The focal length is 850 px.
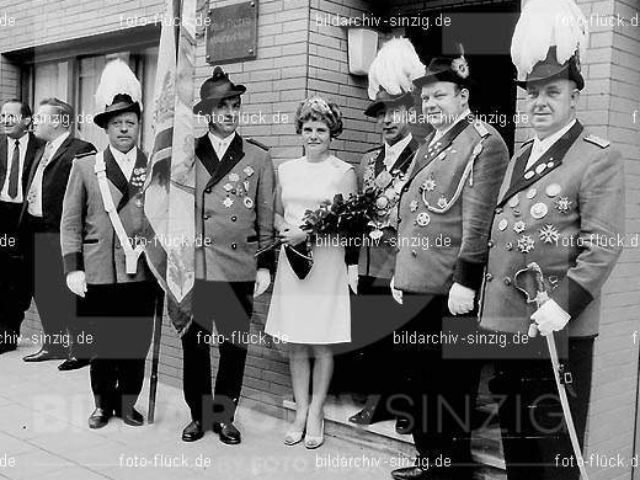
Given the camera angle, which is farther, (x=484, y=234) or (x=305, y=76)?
(x=305, y=76)

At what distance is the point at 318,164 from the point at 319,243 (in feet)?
1.57

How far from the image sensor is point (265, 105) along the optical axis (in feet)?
19.2

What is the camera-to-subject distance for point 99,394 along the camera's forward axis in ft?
18.6

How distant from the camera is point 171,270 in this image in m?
5.07

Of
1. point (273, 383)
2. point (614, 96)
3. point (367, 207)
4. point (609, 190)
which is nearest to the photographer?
point (609, 190)

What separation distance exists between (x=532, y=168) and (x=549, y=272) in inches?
18.1

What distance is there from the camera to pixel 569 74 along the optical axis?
3554mm

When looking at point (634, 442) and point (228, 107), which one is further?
point (228, 107)

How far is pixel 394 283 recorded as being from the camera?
4.54 metres

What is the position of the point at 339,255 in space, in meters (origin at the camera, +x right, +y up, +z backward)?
(0.12, -0.09, -5.14)

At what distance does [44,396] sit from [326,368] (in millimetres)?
2334

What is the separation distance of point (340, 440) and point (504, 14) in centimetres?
319

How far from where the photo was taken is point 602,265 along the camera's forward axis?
3.33 m

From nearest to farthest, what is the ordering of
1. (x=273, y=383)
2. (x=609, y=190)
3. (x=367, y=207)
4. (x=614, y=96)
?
(x=609, y=190), (x=614, y=96), (x=367, y=207), (x=273, y=383)

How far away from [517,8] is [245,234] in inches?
99.0

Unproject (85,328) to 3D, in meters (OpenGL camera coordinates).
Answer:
(-1.72, -0.65, -6.19)

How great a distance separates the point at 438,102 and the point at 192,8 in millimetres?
1702

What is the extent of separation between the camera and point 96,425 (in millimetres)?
5535

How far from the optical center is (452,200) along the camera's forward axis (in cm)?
426

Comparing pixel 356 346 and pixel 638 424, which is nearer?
pixel 638 424

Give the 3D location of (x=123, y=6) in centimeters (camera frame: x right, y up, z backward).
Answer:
(-166, 198, -718)

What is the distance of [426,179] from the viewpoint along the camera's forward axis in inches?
171
